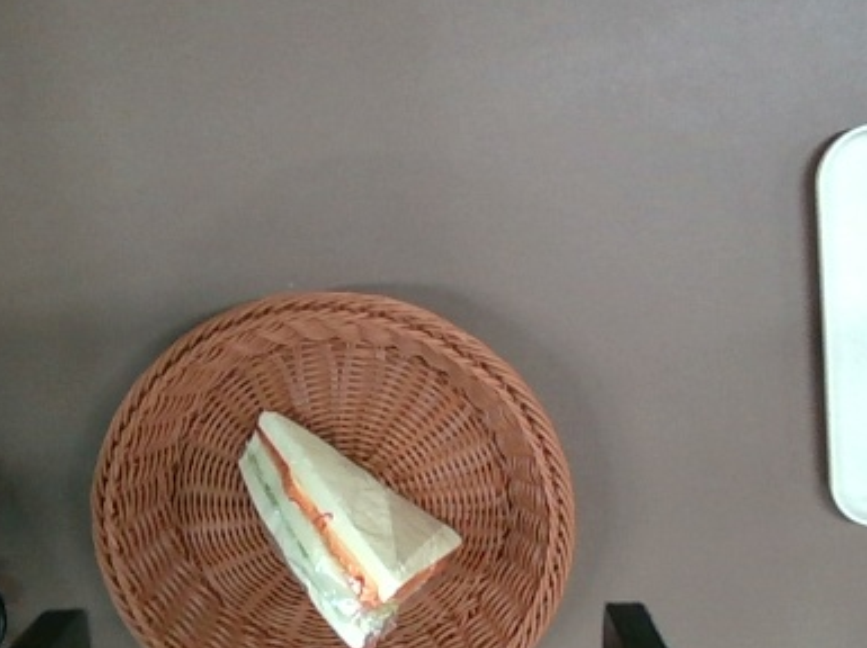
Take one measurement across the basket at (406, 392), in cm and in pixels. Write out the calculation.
Real size ≈ 29.0 cm
Opposite edges: (93, 515), (573, 515)
Size in the image = 573 − 93 = 480 px
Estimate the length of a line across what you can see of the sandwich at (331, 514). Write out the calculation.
Real size ≈ 7.2 cm
Opposite edges: (288, 566), (368, 471)
Size in the image = √((368 − 288)² + (566 − 471)²) = 124 px
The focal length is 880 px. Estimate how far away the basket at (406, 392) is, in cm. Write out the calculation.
Depth = focal length × real size ÷ size in the image = 880 × 29.0 ÷ 480 = 53.2 cm
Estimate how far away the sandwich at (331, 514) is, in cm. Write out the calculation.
Depth = focal length × real size ÷ size in the image = 880 × 7.2 ÷ 124 = 51.1 cm
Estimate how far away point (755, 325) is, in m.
0.563
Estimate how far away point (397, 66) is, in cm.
52.5
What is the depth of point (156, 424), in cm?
53.2
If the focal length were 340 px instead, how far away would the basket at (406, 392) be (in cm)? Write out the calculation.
Depth = focal length × real size ÷ size in the image = 340 × 29.0 ÷ 480 = 20.5 cm
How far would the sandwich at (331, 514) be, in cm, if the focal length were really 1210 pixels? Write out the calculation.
Depth = focal length × real size ÷ size in the image = 1210 × 7.2 ÷ 124 = 70.3 cm
